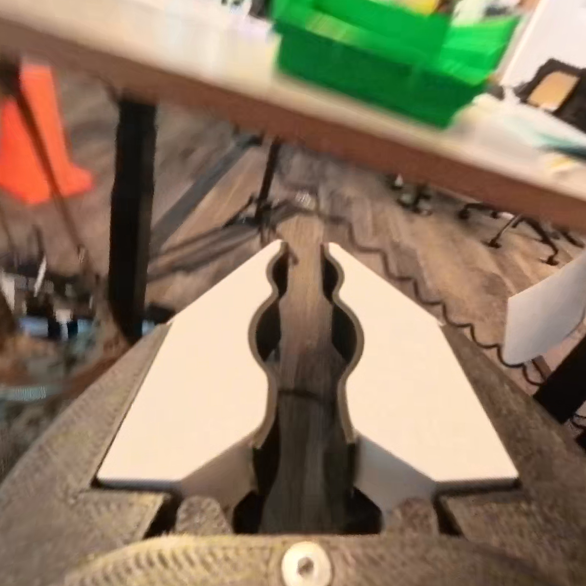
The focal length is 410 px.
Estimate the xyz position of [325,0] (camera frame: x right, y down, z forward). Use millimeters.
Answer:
(50, -418, 582)

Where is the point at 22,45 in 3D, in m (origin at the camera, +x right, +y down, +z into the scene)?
(-0.194, -0.179, 0.306)

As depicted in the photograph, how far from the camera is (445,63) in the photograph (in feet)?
1.767

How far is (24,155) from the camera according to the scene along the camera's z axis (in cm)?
152.7

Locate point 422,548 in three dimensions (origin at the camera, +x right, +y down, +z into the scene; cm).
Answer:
(1.7, 3.2, 5.2)

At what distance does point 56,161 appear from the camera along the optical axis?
1.599 meters

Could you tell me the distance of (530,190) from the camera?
33.6 centimetres

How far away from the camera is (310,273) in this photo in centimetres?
169.6

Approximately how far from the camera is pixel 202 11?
0.724 m

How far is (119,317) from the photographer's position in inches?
35.20

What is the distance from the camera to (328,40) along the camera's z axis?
370 millimetres

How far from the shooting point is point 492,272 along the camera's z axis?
2.135m
